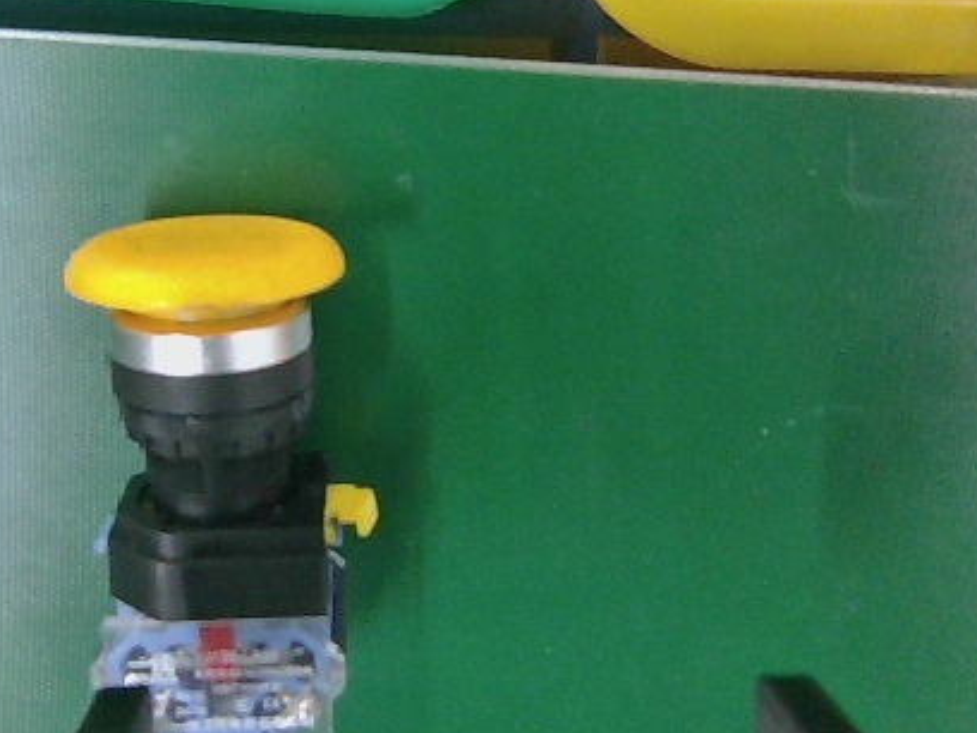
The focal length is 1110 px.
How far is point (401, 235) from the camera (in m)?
0.176
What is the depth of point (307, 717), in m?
0.163
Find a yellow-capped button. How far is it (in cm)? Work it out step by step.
Position in the image: (187, 269)
Edges: (65, 269), (343, 269)
Apparent span = 343 − 65 = 278 px
True span ≈ 4.0 cm
Distance from the camera = focal length × true span ÷ apparent span = 1110 × 4.0 ÷ 278 = 16.0 cm
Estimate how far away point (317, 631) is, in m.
0.159
